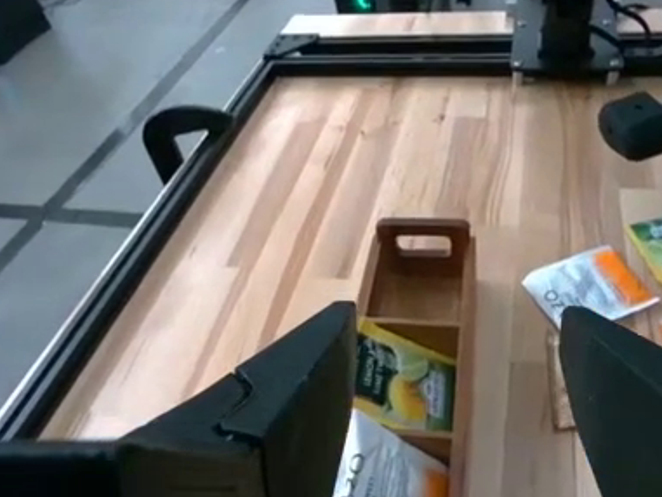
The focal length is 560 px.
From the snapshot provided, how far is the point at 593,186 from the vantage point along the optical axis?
19.19 inches

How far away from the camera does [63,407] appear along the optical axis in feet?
1.445

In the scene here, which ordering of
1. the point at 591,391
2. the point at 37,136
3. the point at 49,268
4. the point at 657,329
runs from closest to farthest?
the point at 591,391
the point at 657,329
the point at 49,268
the point at 37,136

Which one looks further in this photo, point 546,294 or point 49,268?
point 49,268

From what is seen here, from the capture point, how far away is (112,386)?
444 mm

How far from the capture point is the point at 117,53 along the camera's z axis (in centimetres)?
302.4

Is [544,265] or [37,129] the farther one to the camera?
[37,129]

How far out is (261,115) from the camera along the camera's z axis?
685mm

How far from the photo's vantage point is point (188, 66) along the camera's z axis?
2.750 m

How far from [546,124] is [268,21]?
2684 mm

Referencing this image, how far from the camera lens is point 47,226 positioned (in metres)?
2.056

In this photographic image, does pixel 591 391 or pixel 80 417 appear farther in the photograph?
pixel 80 417

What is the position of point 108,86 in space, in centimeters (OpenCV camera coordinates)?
(-101.1, -75.2, 275.8)

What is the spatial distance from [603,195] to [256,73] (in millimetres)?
453

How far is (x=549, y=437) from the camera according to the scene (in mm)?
339

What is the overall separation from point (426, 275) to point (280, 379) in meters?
0.379

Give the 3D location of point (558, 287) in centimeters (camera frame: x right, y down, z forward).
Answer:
(17.4, 3.0, 41.0)

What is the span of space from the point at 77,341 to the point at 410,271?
0.862 feet

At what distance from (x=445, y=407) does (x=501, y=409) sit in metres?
0.042

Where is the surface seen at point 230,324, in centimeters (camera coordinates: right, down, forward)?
(-7.7, 6.0, 46.4)

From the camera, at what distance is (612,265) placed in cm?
41.4

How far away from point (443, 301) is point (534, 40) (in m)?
0.397

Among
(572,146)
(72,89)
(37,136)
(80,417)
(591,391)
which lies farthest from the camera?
(72,89)
